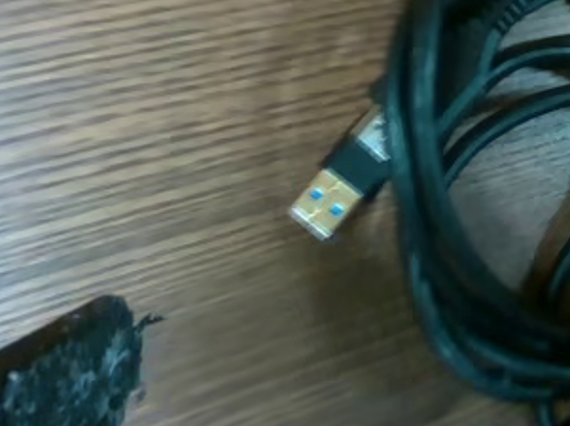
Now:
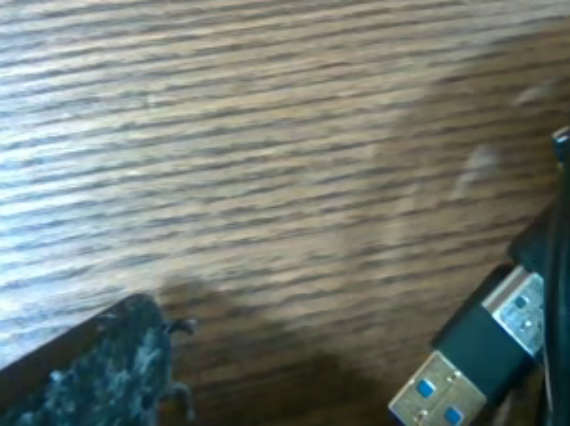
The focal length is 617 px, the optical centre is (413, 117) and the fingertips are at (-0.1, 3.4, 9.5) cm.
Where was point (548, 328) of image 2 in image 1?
[389, 135]
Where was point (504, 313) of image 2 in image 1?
[366, 135]
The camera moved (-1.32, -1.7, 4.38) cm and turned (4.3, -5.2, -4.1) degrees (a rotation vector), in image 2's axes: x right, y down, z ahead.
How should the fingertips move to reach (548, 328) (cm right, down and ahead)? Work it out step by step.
Same point in image 1: (389, 135)
Lens distortion: small
With the camera's turn undone = (389, 135) rotated by (-4.3, 5.2, 4.1) degrees = (442, 182)
Disparity in y = 182 - 328 = -146 px
Pixels from centre = 182 - 117 = 65 px
Depth = (focal length * move down - pixels from centre * move ahead) / disparity = (617 * (-1.7) - 65 * 4.38) / (-146) = (-1048.9 - 284.7) / (-146) = -1333.6 / (-146) = 9.1 cm
Right of the camera = (x - centre x) * depth / focal length = (548 - 413) * 9.1 / 617 = 2.0 cm
Down from the camera = (y - centre y) * depth / focal length = (328 - 117) * 9.1 / 617 = 3.1 cm
From the fingertips = (right, down, depth) - fingertips = (2.0, 3.1, 9.1) - (-0.1, 3.4, 9.5) = (2.1, -0.3, -0.4) cm
Would closing now pinch that exact spot? maybe
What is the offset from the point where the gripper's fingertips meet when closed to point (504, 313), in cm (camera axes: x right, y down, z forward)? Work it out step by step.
Same point in image 1: (366, 135)
Lens distortion: small
With the camera's turn undone = (366, 135) rotated by (-4.3, 5.2, 4.1) degrees = (419, 180)
Disparity in y = 180 - 313 = -133 px
Pixels from centre = 180 - 117 = 63 px
Depth = (focal length * move down - pixels from centre * move ahead) / disparity = (617 * (-1.7) - 63 * 4.38) / (-133) = (-1048.9 - 275.94) / (-133) = -1324.84 / (-133) = 10.0 cm
Right of the camera = (x - centre x) * depth / focal length = (504 - 413) * 10.0 / 617 = 1.5 cm
Down from the camera = (y - centre y) * depth / focal length = (313 - 117) * 10.0 / 617 = 3.2 cm
From the fingertips = (right, down, depth) - fingertips = (1.5, 3.2, 10.0) - (-0.1, 3.4, 9.5) = (1.6, -0.2, 0.5) cm
Would closing now pinch that exact spot? maybe
